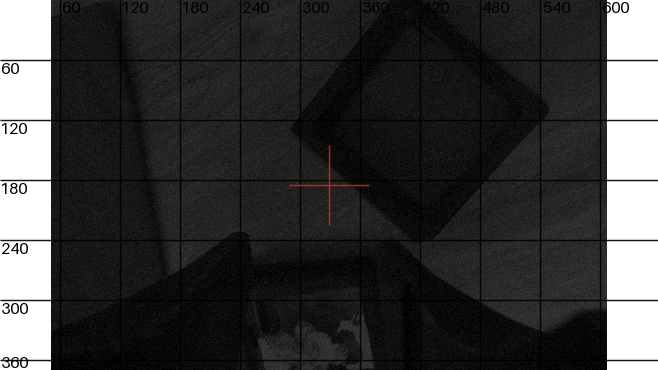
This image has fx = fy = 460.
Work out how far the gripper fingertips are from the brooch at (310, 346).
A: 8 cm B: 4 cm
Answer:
A
